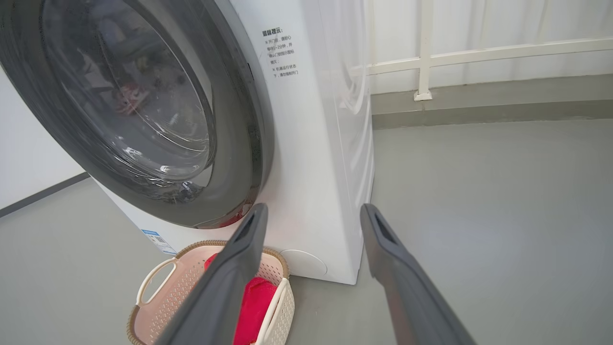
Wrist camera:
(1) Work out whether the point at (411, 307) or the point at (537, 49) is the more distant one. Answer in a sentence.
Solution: Of the point at (411, 307) and the point at (537, 49), the more remote from the camera is the point at (537, 49).
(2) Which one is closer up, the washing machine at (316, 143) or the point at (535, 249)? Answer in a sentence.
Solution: Between the washing machine at (316, 143) and the point at (535, 249), the lens is nearest to the washing machine at (316, 143).
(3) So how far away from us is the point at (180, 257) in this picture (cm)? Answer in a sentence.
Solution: The image puts the point at (180, 257) at a depth of 57.3 centimeters.
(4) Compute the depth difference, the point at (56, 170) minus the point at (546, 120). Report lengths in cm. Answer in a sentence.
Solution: Measured from the camera, the point at (56, 170) sits behind the point at (546, 120) by 60.5 centimeters.
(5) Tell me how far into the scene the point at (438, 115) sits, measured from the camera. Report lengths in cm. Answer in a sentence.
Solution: Measured from the camera, the point at (438, 115) is 104.1 centimeters away.
